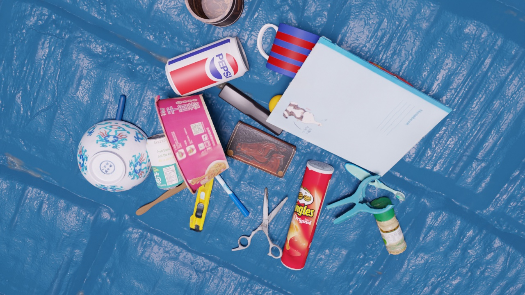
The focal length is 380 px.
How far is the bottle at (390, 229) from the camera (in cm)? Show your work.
Edge pixels: (378, 197), (399, 253)
Actual span parallel to the image plane ≈ 11.6 cm
Span in pixels = √((399 − 378)² + (253 − 197)²) = 60 px
Distance = focal length × actual span ÷ span in pixels = 380 × 11.6 ÷ 60 = 73.5 cm
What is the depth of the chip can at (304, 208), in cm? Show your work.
Edge pixels: (322, 162), (288, 268)
Actual span parallel to the image plane ≈ 21.7 cm
Span in pixels = √((322 − 288)² + (268 − 162)²) = 111 px
Distance = focal length × actual span ÷ span in pixels = 380 × 21.7 ÷ 111 = 74.3 cm
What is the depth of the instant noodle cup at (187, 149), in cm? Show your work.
Edge pixels: (156, 95), (194, 193)
Actual span parallel to the image plane ≈ 18.2 cm
Span in pixels = √((194 − 156)² + (193 − 95)²) = 105 px
Distance = focal length × actual span ÷ span in pixels = 380 × 18.2 ÷ 105 = 65.9 cm
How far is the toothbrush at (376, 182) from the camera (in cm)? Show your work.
Edge pixels: (344, 164), (403, 200)
Actual span parallel to the image plane ≈ 13.2 cm
Span in pixels = √((403 − 344)² + (200 − 164)²) = 69 px
Distance = focal length × actual span ÷ span in pixels = 380 × 13.2 ÷ 69 = 72.7 cm
